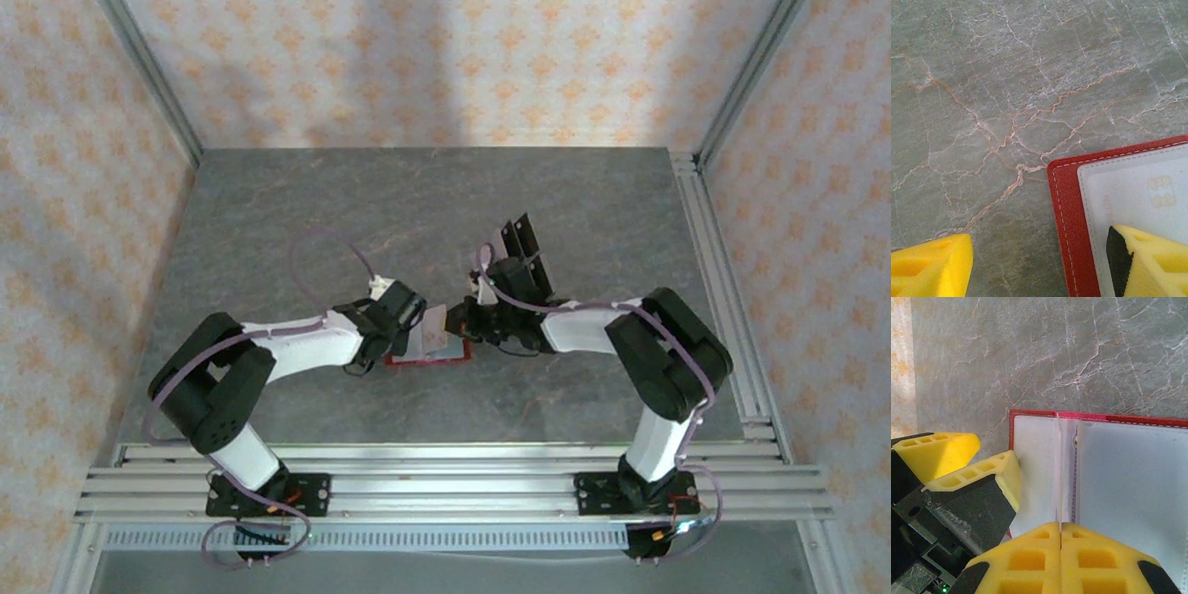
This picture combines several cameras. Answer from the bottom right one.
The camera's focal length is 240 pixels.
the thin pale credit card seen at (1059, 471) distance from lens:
0.145 metres
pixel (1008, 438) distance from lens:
0.208 metres
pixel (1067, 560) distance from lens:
0.065 metres
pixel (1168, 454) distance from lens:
0.088 metres
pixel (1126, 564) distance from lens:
0.061 metres
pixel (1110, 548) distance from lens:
0.069 metres
